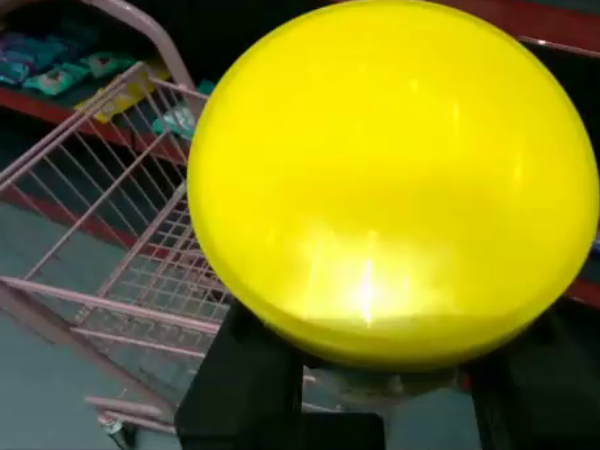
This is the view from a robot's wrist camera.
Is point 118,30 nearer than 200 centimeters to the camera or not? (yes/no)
yes
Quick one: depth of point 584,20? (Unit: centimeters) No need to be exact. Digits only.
45
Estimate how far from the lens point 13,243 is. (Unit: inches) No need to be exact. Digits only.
60
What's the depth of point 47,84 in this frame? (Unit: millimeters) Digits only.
1078
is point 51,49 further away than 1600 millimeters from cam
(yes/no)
no
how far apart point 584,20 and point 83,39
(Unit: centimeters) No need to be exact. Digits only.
119
